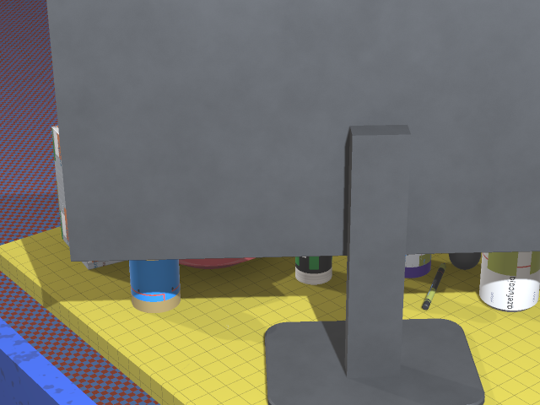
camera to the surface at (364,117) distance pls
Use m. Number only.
1.11
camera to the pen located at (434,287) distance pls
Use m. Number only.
1.38
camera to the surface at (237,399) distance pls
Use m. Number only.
1.19
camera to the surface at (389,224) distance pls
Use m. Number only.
1.13
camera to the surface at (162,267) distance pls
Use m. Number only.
1.33
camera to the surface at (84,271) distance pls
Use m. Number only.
1.44
